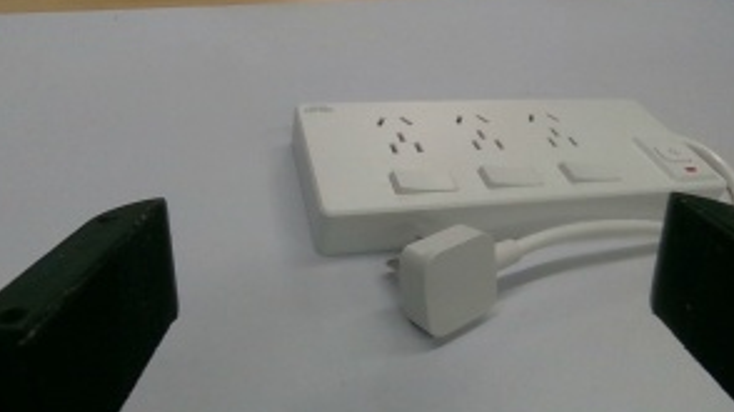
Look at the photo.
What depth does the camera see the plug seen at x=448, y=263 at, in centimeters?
It's 20.0cm away.
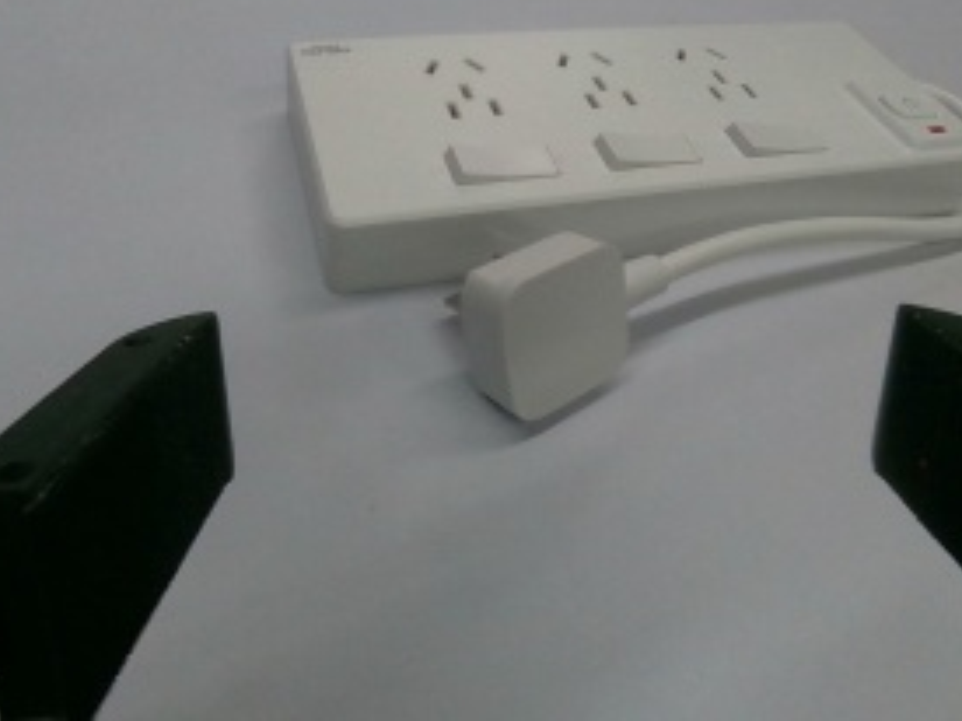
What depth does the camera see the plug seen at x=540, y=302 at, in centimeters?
It's 16.3cm away.
